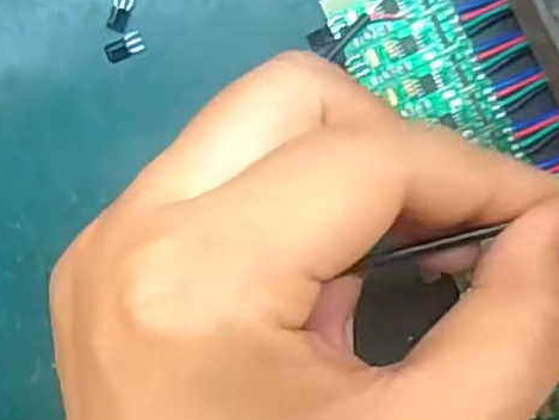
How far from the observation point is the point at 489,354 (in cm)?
13.6

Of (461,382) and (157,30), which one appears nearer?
(461,382)

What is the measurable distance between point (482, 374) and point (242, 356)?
1.66 inches

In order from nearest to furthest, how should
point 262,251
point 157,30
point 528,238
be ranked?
point 262,251 → point 528,238 → point 157,30

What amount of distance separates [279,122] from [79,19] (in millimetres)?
129

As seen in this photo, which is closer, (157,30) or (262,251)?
(262,251)

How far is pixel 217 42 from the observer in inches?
9.71

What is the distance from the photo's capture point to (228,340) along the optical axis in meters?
0.118

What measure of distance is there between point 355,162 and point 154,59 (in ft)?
0.439

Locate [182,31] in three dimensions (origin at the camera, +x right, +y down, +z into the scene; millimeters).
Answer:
(-31, -56, 247)

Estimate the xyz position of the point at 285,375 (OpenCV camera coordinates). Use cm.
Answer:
(0.1, 2.5, 12.3)

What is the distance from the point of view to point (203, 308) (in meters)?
0.116

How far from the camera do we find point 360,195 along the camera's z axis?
13.0cm

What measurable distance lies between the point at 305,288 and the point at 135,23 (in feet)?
0.490

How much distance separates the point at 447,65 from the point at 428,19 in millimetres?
14

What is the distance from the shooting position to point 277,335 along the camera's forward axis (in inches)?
4.81

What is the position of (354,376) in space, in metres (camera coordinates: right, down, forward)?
(0.012, 0.027, 0.133)

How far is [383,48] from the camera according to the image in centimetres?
22.4

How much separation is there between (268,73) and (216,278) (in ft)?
0.155

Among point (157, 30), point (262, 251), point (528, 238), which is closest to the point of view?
point (262, 251)

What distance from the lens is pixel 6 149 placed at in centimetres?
25.2

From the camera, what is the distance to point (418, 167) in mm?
136
